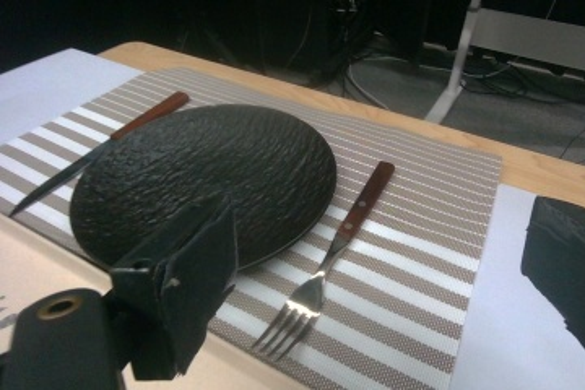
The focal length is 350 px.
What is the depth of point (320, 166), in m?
0.30
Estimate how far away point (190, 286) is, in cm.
7.0
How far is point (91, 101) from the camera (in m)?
0.40
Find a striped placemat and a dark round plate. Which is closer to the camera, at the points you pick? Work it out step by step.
Striped placemat: pixel (423, 268), depth ~ 25.9 cm
Dark round plate: pixel (202, 184), depth ~ 30.1 cm
Depths: 25.9 < 30.1
Answer: striped placemat
